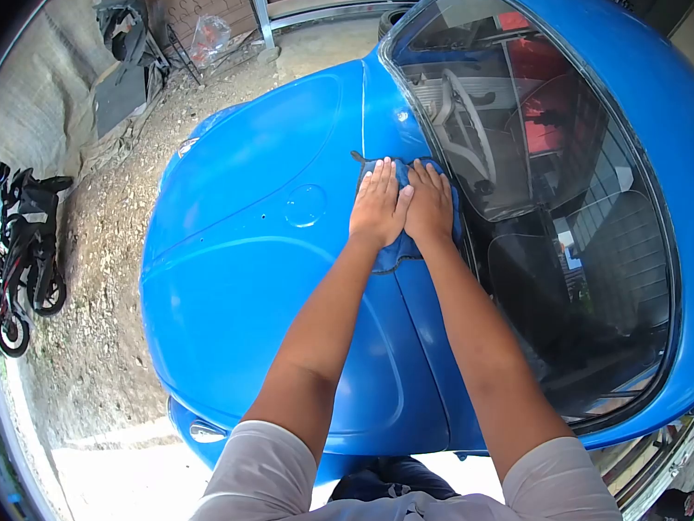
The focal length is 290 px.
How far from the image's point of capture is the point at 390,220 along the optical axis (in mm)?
484

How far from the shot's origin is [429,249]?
1.483ft

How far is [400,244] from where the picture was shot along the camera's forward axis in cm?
51.0

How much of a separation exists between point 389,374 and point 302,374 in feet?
0.892

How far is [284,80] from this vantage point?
1792 mm

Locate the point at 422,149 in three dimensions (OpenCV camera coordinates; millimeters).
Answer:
(153, -235, 552)

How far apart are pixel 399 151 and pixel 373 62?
1.296 feet

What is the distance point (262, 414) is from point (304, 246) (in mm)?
362

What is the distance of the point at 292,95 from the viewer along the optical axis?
2.374 ft

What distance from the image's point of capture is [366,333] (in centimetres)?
55.1

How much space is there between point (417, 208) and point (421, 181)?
6.0 centimetres

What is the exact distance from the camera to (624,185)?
232 millimetres

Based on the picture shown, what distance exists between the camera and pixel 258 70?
184.7 cm

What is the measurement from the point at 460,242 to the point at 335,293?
0.863 feet

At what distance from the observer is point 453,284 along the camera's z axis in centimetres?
37.9

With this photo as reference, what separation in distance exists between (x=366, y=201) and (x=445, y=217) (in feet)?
0.479

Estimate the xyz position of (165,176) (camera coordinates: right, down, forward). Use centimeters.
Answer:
(-76.2, -34.6, 96.6)

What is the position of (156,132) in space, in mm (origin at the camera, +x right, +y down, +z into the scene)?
(-1606, -1048, 1781)
